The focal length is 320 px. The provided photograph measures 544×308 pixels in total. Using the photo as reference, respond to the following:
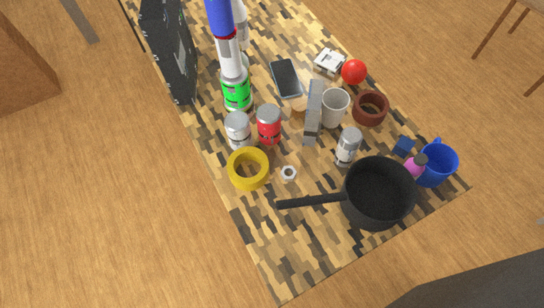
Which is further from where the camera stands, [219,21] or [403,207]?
[403,207]

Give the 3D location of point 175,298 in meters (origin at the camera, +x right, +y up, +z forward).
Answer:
(-0.439, -0.655, 1.471)

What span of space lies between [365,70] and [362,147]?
0.242 meters

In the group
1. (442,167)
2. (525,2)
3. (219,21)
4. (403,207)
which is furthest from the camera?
(525,2)

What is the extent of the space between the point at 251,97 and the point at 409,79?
146.2 centimetres

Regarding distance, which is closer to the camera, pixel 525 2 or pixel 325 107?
pixel 325 107

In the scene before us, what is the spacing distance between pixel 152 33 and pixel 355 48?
1.690m

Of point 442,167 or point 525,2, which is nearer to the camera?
point 442,167

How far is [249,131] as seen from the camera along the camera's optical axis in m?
0.855

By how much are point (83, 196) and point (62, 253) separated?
295 millimetres

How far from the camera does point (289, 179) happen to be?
0.868 m

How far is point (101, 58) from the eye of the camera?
86.01 inches

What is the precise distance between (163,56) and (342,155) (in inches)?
20.60

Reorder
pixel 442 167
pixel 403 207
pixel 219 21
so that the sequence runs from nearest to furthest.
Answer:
pixel 219 21
pixel 403 207
pixel 442 167

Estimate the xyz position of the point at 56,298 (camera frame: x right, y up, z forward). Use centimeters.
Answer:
(-98.7, -66.3, 148.3)

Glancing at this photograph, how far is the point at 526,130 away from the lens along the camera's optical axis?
1.832m

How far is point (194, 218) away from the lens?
1644 millimetres

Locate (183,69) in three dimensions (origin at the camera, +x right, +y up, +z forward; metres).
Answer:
(-0.241, 0.231, 0.885)

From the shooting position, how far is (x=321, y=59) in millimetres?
1047

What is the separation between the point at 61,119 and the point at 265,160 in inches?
66.23

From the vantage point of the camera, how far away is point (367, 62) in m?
2.102

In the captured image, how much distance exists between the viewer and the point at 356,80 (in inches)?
38.69

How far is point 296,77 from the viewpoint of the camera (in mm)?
1038
